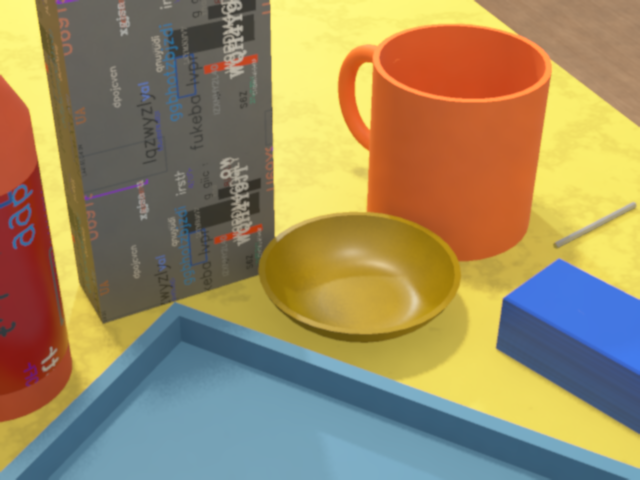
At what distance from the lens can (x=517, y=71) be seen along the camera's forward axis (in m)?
0.555

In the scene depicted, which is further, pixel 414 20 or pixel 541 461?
pixel 414 20

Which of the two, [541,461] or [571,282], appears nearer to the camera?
[541,461]

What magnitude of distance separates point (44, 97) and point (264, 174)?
0.247 m

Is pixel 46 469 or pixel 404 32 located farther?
pixel 404 32

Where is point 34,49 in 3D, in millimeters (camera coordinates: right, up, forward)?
(-200, 133, 741)

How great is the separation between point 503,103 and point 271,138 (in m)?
0.109

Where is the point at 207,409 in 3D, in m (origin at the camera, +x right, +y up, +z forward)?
(-0.048, -0.072, 0.450)

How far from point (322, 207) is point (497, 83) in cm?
11.6

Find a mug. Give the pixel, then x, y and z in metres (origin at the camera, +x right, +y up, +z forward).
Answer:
(452, 142), at (0.063, 0.046, 0.502)

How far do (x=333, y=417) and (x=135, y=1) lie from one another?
7.44 inches

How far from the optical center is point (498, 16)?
2588 millimetres

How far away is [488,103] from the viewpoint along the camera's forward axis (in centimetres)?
49.0

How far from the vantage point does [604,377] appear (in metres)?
0.444

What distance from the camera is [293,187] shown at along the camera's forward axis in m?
0.598

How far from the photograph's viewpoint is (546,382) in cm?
47.0

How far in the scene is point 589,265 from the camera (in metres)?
0.541

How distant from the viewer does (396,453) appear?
0.431m
